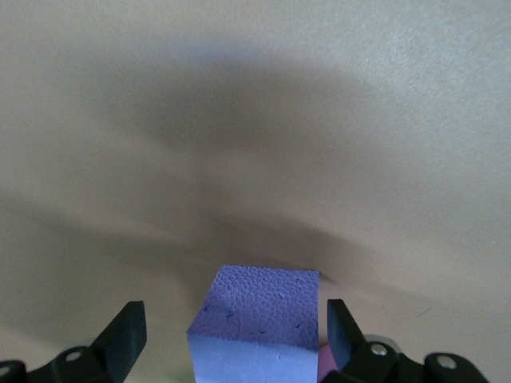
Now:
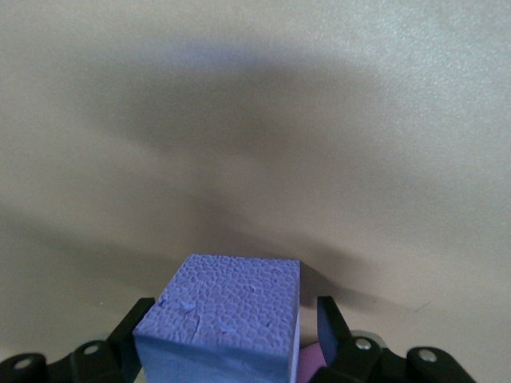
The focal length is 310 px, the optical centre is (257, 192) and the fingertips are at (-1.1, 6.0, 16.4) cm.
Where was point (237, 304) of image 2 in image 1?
[270, 309]
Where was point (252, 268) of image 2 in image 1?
[278, 278]
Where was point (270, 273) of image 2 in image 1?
[294, 282]
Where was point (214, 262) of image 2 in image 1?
[244, 272]
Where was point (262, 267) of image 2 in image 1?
[287, 277]
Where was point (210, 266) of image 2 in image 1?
[241, 275]
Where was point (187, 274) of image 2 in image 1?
[222, 283]
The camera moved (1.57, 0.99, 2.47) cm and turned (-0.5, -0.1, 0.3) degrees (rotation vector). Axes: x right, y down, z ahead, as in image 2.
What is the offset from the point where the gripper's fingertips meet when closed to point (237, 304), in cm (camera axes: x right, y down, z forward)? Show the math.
Match in image 1: (270, 309)
Lens distortion: small
Without the rotation = (270, 309) rotated by (0.5, 0.1, -0.3) degrees = (271, 306)
Disparity in x = 271 - 237 = 34 px
Pixels from centre = 271 - 257 = 14 px
Depth = (focal length × move right - pixels from centre × move ahead) / disparity = (310 × 1.57 - 14 × 2.47) / 34 = (486.7 - 34.58) / 34 = 452.12 / 34 = 13.3 cm
Right of the camera = (x - centre x) × depth / focal length = (237 - 257) × 13.3 / 310 = -0.9 cm
Down from the camera = (y - centre y) × depth / focal length = (304 - 192) × 13.3 / 310 = 4.8 cm
Offset = (right, down, depth) - fingertips = (-0.9, 4.8, 13.3) - (-1.1, 6.0, 16.4) = (0.2, -1.2, -3.1) cm
Between the fingers? maybe
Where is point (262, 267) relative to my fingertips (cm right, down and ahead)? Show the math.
Match in image 1: (287, 277)
Lens distortion: small
Without the rotation = (287, 277) rotated by (0.5, 0.1, -0.3) degrees = (288, 274)
Disparity in x = 288 - 262 = 26 px
Pixels from centre = 288 - 257 = 31 px
Depth = (focal length × move right - pixels from centre × move ahead) / disparity = (310 × 1.57 - 31 × 2.47) / 26 = (486.7 - 76.57) / 26 = 410.13 / 26 = 15.8 cm
Right of the camera = (x - centre x) × depth / focal length = (262 - 257) × 15.8 / 310 = 0.3 cm
Down from the camera = (y - centre y) × depth / focal length = (267 - 192) × 15.8 / 310 = 3.8 cm
Offset = (right, down, depth) - fingertips = (0.3, 3.8, 15.8) - (-1.1, 6.0, 16.4) = (1.4, -2.2, -0.6) cm
Between the fingers? no
